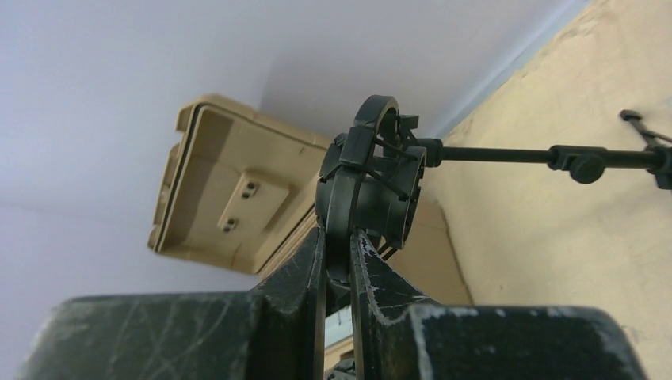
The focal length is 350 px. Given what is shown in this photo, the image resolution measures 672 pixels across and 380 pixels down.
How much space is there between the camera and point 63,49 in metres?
0.435

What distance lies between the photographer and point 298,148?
52.8cm

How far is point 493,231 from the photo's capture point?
486mm

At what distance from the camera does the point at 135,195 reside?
694 mm

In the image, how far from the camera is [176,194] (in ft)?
1.842

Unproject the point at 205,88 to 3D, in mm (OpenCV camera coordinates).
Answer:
(-202, -157, 505)

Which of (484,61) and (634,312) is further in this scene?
(484,61)

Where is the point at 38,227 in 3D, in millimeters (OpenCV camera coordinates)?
(-622, 67, 695)

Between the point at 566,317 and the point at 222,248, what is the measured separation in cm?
78.0

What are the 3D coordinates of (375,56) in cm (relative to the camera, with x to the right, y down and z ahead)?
(4.7, -19.9, 49.4)

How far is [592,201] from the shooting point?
382mm

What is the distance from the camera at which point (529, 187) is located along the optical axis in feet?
1.481

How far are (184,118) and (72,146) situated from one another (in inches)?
11.29

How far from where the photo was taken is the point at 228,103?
431 mm

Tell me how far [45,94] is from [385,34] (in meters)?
0.490

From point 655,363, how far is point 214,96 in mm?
535

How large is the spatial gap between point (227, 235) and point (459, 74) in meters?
0.529

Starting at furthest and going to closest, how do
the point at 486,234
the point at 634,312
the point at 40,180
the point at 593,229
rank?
the point at 40,180, the point at 486,234, the point at 593,229, the point at 634,312

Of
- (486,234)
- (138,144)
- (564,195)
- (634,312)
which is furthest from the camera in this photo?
(138,144)

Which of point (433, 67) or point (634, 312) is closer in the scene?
point (634, 312)

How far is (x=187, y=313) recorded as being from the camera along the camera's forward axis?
0.125ft

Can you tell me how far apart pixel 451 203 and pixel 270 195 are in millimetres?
304

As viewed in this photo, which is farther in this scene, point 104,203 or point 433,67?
point 104,203
